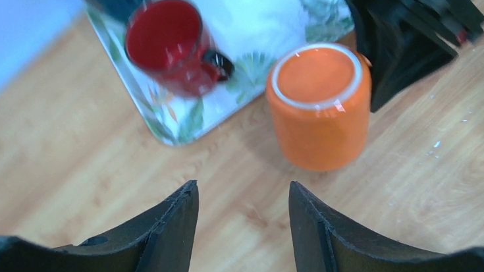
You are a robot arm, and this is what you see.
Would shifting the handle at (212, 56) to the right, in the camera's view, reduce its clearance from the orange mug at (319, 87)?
yes

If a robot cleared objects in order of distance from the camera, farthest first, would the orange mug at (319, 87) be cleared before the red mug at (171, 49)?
no

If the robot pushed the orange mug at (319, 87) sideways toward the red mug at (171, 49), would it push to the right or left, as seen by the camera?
left

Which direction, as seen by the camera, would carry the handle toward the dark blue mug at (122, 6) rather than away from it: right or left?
left

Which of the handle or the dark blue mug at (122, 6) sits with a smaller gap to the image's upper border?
the dark blue mug

